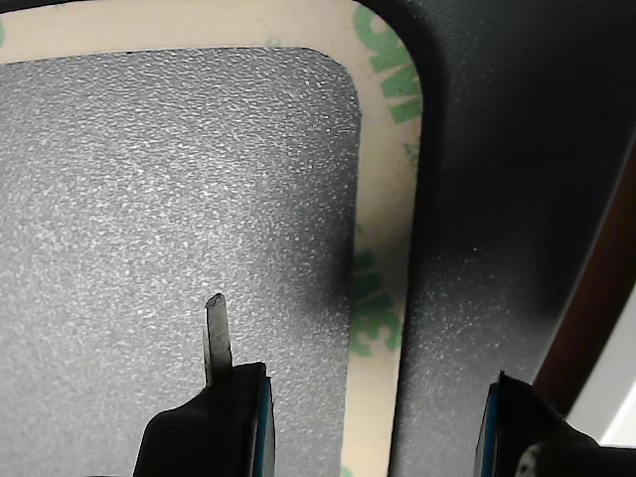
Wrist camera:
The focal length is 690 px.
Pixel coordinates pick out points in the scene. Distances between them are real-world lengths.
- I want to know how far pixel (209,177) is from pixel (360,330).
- around 4.3 centimeters
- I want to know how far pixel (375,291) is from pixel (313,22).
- around 5.4 centimeters
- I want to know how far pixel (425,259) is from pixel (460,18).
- around 4.9 centimeters
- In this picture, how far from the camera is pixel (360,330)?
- around 13.9 centimeters
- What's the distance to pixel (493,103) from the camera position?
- around 12.1 centimeters
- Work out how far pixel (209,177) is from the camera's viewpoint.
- around 13.1 centimeters
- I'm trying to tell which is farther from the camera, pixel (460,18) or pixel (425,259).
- pixel (425,259)
